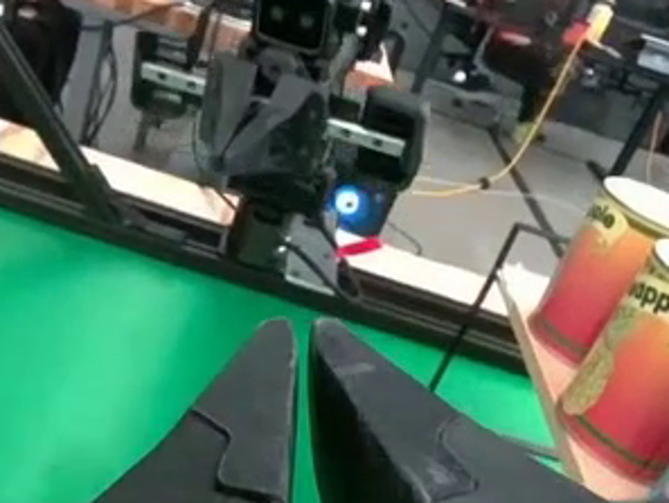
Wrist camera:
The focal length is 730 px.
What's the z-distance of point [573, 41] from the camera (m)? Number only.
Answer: 4.094
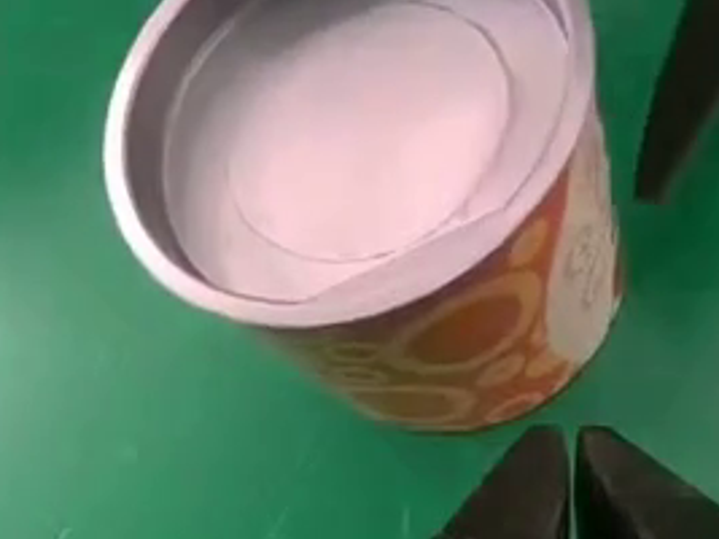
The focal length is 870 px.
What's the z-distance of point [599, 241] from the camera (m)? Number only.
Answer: 0.123
